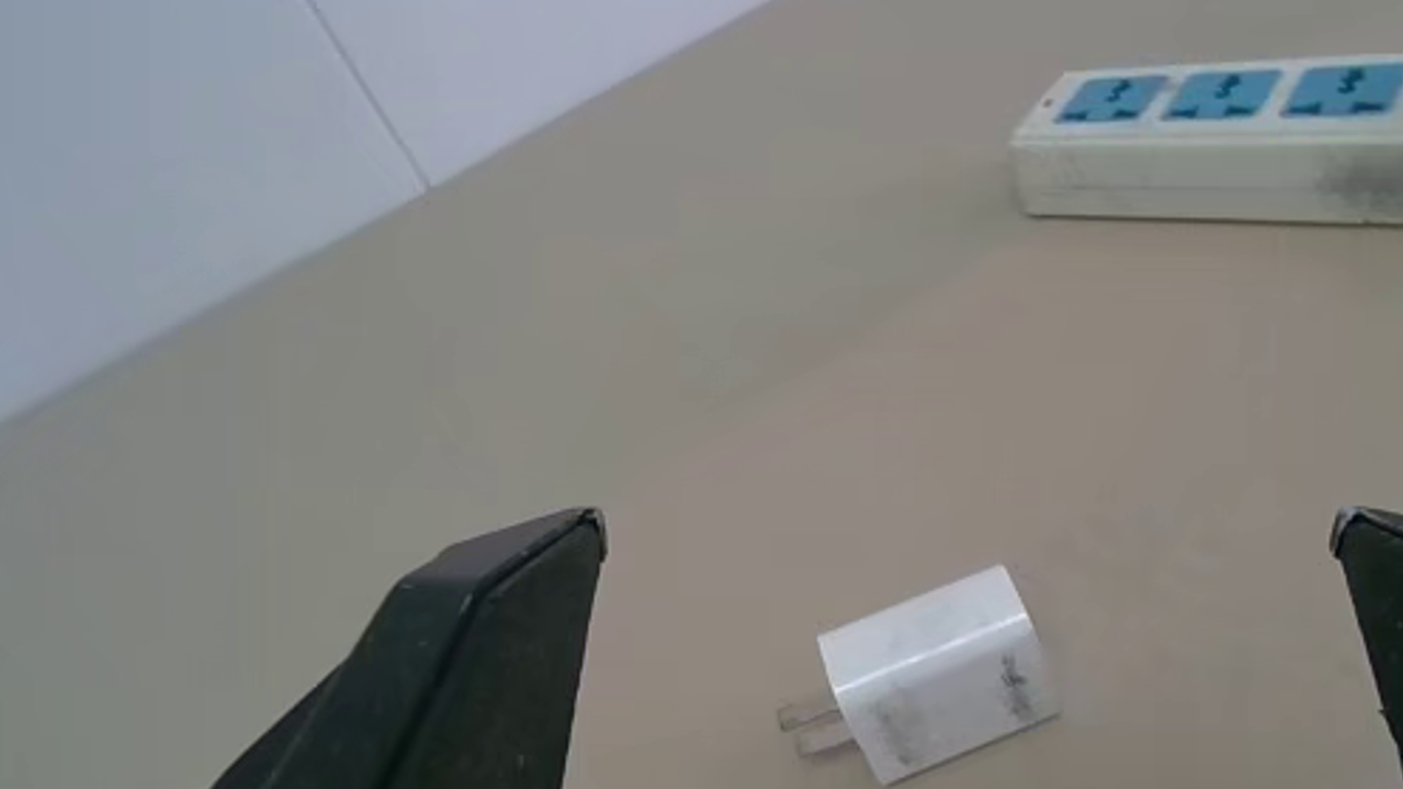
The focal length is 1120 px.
Question: Could you tell me the width of the small white boxy charger @ <937, 674>?
A: 0.03 meters
B: 0.06 meters
Answer: A: 0.03 meters

Question: the depth at the small white boxy charger @ <937, 674>?
A: 0.44 meters
B: 0.23 meters
C: 0.12 meters
Answer: B: 0.23 meters

